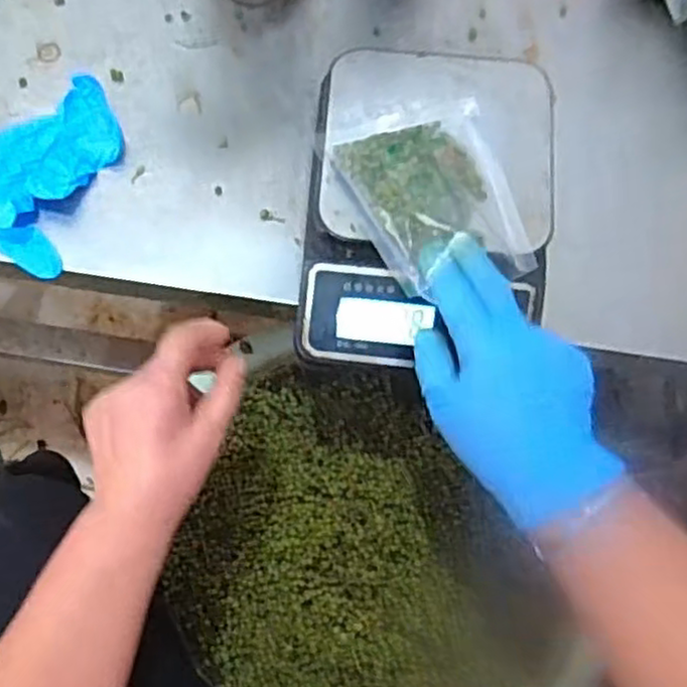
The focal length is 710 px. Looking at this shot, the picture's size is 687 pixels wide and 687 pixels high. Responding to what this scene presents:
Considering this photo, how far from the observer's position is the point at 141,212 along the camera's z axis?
509mm

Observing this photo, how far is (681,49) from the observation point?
2.040ft

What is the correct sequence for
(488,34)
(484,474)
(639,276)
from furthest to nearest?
(488,34) → (639,276) → (484,474)

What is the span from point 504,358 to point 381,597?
24.0cm

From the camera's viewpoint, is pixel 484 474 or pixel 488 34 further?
pixel 488 34

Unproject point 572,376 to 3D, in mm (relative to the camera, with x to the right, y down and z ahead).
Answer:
(117, 23, 411)

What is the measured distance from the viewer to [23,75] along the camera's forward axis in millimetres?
540

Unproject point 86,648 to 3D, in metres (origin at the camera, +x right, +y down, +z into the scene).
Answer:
(-0.130, 0.154, 0.322)

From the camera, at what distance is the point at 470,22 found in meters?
0.614

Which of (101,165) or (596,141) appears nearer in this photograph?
(101,165)

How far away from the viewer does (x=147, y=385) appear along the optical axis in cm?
37.6

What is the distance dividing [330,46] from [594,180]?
0.220m

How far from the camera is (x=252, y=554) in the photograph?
22.10 inches

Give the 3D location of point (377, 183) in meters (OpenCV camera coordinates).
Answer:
(0.014, -0.090, 0.453)

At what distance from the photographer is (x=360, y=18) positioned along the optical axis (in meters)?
0.604

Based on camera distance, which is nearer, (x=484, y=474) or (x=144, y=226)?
(x=484, y=474)

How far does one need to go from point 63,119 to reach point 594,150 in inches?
15.33

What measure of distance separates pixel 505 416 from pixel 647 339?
0.620ft

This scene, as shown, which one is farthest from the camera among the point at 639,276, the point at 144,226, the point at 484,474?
the point at 639,276

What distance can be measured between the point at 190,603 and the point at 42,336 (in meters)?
0.328

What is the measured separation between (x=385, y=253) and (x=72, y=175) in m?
0.231

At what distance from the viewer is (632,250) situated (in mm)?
563

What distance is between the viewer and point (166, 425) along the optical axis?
374mm
